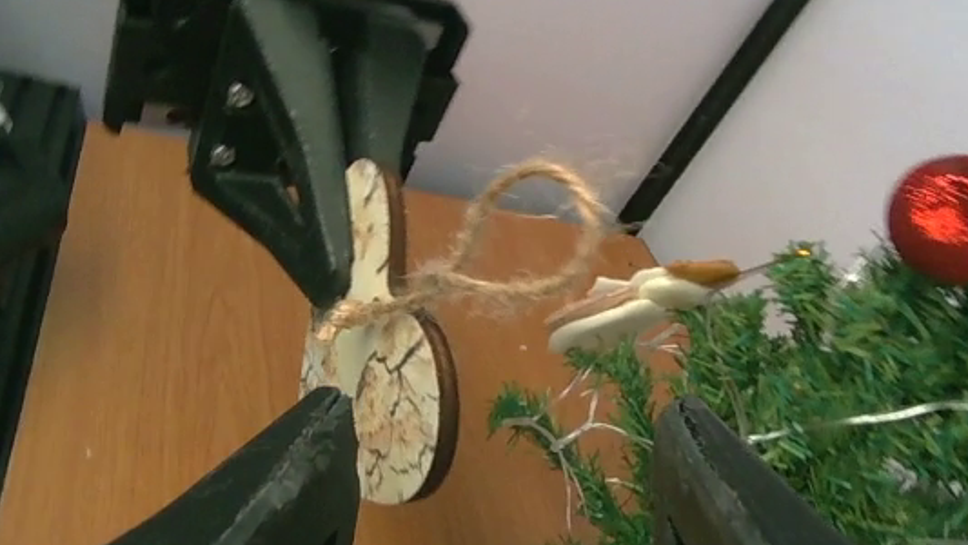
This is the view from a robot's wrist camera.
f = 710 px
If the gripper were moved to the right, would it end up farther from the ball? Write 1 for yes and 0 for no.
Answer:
0
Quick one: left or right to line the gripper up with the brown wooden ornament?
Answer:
left
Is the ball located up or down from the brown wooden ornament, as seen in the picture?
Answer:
up
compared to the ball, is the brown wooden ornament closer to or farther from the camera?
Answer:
closer
